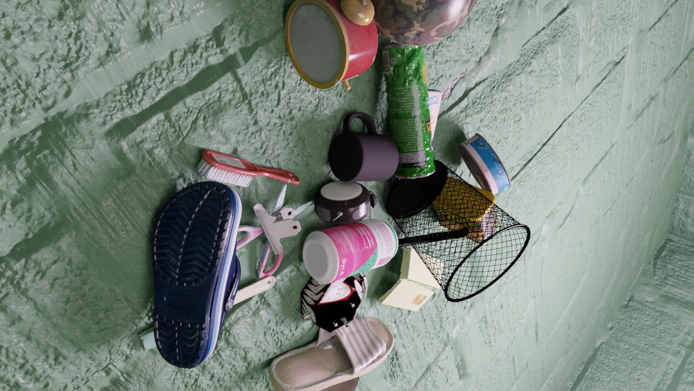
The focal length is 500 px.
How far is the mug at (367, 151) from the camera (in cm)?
81.6
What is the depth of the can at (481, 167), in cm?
103.6
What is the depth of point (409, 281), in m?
1.063
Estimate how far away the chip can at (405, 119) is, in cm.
82.8
